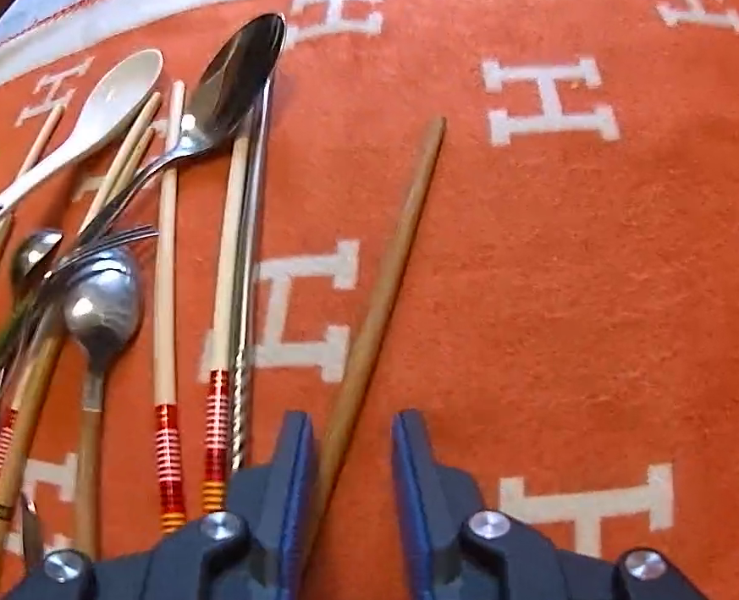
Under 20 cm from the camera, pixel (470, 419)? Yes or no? yes
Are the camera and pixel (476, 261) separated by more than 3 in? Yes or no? yes
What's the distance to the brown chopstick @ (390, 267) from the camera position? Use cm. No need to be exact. 15 cm
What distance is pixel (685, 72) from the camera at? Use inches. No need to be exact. 6 in
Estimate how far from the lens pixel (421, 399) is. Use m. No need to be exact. 0.13 m
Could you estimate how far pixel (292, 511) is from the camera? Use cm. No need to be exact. 9 cm
